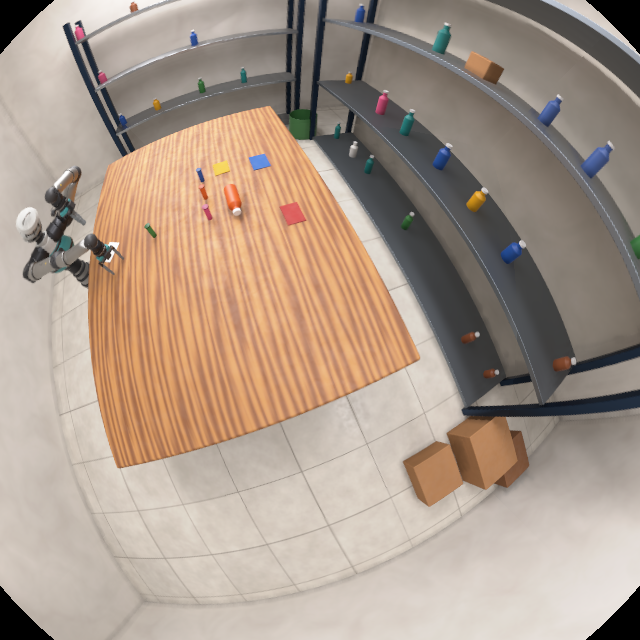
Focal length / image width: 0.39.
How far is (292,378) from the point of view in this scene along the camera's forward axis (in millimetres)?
885

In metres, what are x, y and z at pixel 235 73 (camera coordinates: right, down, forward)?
(-1.046, -3.052, 1.896)

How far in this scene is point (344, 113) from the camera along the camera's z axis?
2.85 meters

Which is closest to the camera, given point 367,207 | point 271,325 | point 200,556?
point 271,325

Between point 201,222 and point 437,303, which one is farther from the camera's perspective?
point 437,303

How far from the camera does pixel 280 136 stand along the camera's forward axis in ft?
4.28

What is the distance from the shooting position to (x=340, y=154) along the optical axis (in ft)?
7.88

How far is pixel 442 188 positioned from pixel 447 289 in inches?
36.98

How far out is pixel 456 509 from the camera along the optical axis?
4.793 ft

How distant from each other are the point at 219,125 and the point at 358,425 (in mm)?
2408

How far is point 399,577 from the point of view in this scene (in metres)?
1.05

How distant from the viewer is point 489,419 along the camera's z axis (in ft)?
4.70

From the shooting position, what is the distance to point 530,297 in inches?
44.50

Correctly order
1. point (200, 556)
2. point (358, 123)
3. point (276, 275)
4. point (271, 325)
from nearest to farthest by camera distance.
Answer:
point (271, 325) < point (276, 275) < point (200, 556) < point (358, 123)

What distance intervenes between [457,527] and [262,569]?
1594 mm

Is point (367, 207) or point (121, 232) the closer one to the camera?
point (121, 232)

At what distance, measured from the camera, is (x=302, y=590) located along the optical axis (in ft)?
3.84

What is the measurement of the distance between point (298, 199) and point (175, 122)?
9.494 ft

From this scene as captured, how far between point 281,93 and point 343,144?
1.31 meters

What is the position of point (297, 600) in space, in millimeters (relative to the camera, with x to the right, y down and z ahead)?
(-175, 2182, 1053)

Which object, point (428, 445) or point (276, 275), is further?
point (428, 445)

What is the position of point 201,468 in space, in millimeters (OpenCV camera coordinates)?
(-860, 1077, 1456)

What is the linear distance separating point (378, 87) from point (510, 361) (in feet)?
9.90
